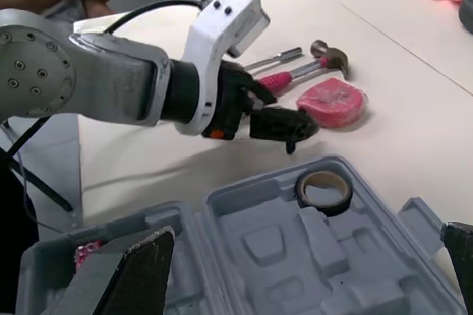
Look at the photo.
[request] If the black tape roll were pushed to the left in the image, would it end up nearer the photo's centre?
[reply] Yes
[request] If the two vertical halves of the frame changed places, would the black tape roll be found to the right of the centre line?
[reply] No
